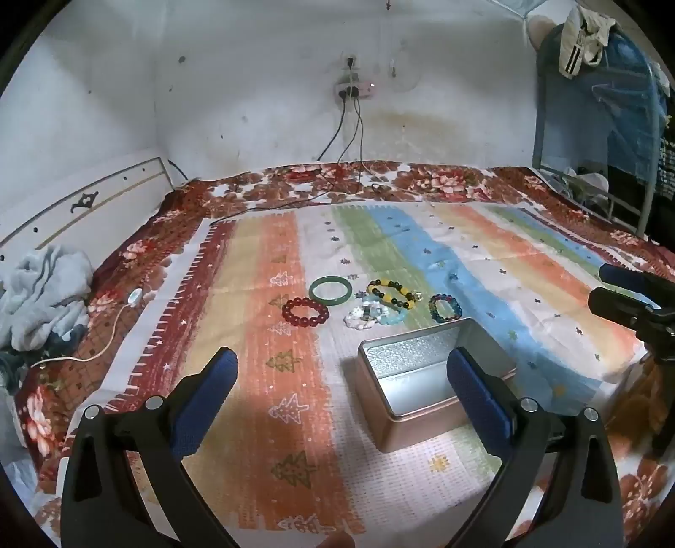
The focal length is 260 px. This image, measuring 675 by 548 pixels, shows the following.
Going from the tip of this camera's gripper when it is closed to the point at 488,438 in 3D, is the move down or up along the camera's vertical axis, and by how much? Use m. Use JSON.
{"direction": "down", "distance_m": 0.018}

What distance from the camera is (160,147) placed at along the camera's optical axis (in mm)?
936

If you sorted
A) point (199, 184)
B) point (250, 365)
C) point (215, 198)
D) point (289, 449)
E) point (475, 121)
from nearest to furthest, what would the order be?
point (289, 449) < point (250, 365) < point (215, 198) < point (199, 184) < point (475, 121)

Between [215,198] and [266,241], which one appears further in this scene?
[215,198]

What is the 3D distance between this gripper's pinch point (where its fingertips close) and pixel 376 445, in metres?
0.152

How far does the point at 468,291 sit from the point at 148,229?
95.3 centimetres

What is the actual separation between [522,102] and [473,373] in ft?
5.861

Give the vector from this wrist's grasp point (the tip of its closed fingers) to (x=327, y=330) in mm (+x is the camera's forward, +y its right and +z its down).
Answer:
(227, -19, 38)

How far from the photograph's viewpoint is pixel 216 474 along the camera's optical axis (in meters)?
0.169

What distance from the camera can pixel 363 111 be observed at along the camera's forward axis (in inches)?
40.82

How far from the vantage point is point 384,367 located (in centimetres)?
27.2

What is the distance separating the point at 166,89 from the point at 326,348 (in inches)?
55.97

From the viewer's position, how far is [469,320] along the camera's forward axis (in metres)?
0.272

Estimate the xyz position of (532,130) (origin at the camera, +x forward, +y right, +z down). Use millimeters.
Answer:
(1102, 1205, -941)

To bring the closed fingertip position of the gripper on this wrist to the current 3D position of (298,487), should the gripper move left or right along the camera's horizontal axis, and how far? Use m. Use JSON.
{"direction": "left", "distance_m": 0.037}

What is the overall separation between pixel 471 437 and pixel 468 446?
12 mm

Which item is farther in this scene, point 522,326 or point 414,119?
point 414,119

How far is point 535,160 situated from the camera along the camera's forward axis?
1.189 metres

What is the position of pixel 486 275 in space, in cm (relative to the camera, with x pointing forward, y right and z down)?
(48.0, 30.0, -0.7)

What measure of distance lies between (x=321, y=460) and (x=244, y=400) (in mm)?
109

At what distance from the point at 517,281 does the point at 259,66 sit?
130.7 centimetres

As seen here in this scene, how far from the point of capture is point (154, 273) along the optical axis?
1.591ft

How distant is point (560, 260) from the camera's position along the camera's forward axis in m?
0.534

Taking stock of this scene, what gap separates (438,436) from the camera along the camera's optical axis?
0.216 m

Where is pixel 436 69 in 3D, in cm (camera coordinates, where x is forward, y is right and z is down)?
(92.4, 47.8, -105.7)

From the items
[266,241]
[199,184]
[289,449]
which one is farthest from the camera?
[199,184]

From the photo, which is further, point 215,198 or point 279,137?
point 279,137
